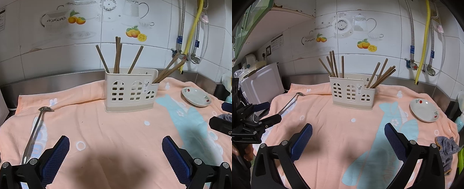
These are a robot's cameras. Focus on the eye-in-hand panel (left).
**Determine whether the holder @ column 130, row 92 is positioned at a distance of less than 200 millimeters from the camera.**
no

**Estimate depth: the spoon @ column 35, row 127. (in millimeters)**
around 270 millimeters

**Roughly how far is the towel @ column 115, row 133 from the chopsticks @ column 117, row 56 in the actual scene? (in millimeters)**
around 213 millimeters

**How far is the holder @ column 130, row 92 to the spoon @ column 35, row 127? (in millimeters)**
around 323 millimeters

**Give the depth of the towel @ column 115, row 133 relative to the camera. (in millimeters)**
around 316 millimeters

